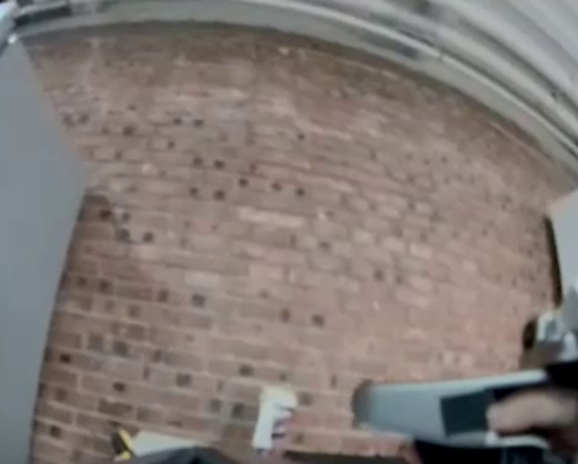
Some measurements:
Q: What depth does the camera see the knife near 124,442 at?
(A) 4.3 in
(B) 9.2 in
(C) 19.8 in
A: B
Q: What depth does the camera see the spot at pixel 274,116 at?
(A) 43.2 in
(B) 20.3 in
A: A
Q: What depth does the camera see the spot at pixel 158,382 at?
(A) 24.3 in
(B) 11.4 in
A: A
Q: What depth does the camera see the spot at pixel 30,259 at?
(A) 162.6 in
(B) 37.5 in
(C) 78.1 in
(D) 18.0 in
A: D
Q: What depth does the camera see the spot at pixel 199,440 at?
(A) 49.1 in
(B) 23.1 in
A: B
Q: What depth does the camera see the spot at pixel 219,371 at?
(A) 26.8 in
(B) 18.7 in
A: A
